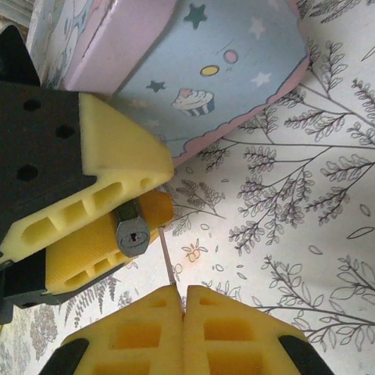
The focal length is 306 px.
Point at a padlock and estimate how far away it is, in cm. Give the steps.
Pixel: (130, 230)
Edges: (116, 235), (146, 223)
Span in pixels = √((146 - 116)² + (235 - 223)²) = 32 px
Actual span ≈ 1.3 cm
Depth = focal length × actual span / span in pixels = 306 × 1.3 / 32 = 12.4 cm
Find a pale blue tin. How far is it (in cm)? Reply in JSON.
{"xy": [239, 71], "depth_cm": 10.9}
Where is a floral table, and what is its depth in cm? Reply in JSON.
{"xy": [332, 235], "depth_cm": 11.6}
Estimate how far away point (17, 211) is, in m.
0.079
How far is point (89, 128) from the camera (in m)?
0.095
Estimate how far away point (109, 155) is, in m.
0.092
